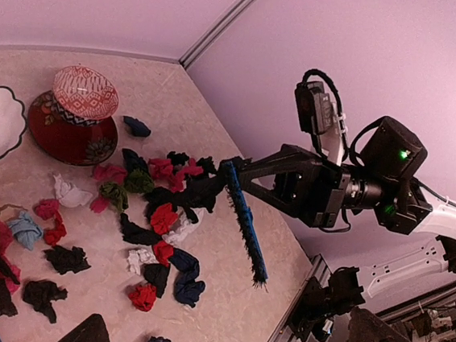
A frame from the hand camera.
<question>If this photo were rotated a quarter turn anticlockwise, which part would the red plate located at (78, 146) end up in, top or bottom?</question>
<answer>bottom</answer>
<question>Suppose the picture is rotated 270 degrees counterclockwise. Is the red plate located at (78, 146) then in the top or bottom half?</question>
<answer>top</answer>
